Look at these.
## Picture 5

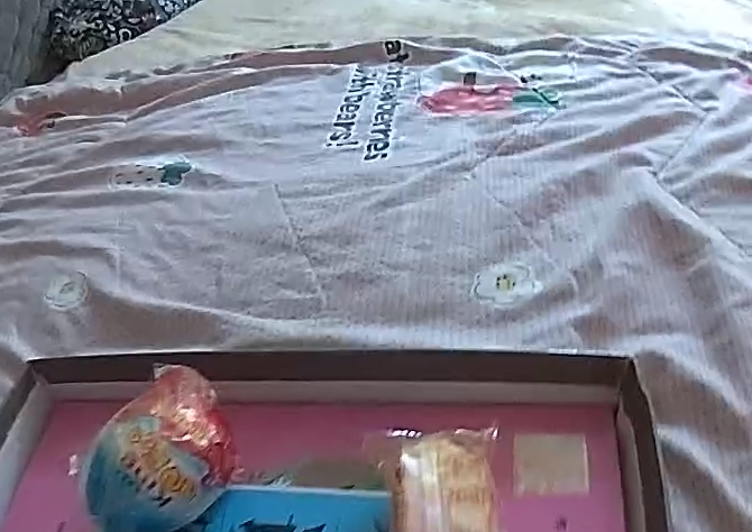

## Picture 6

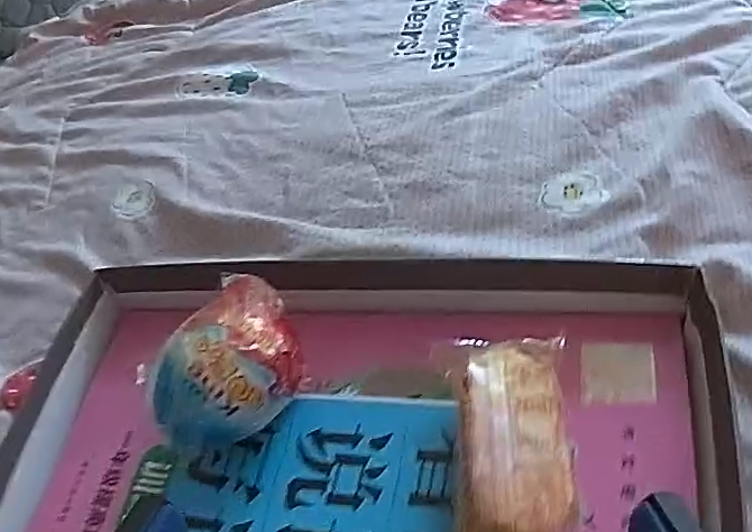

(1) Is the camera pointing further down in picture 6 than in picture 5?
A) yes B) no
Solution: A
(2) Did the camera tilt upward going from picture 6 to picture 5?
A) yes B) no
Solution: A
